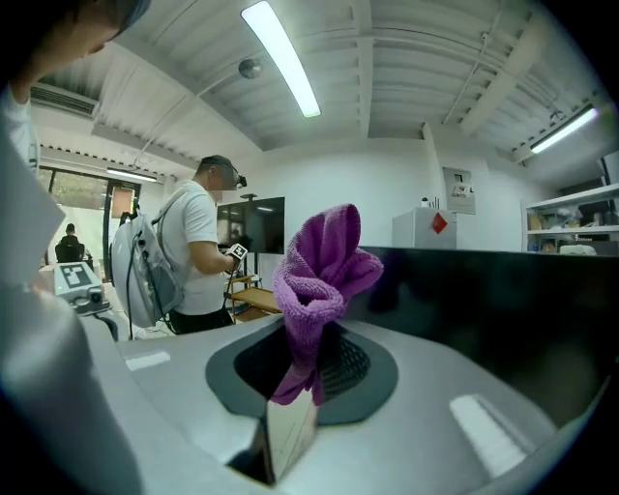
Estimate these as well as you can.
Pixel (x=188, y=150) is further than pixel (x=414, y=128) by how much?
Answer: ~47 cm
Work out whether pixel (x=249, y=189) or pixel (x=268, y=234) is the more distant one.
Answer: pixel (x=249, y=189)
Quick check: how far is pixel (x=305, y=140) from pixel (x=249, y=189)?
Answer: ~117 cm
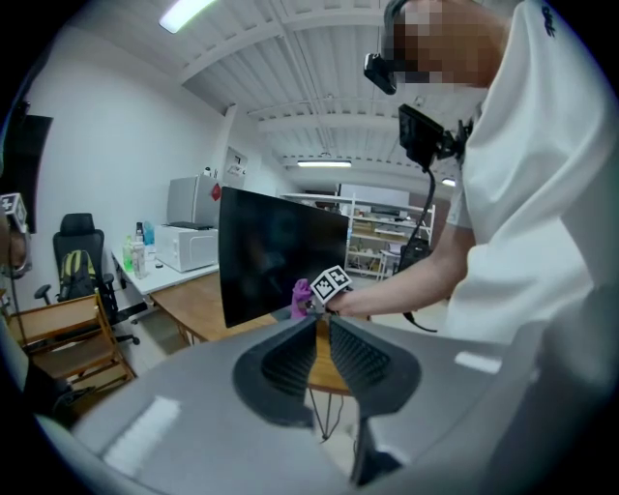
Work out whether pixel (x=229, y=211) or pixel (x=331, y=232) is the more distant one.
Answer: pixel (x=331, y=232)
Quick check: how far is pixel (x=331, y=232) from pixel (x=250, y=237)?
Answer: ~35 cm
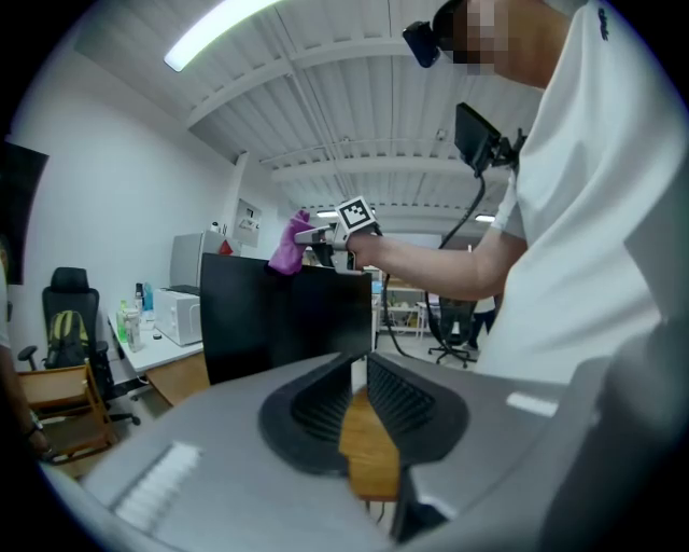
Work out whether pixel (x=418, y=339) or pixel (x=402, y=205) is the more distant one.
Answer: pixel (x=402, y=205)
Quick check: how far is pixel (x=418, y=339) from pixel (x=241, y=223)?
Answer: ~328 cm
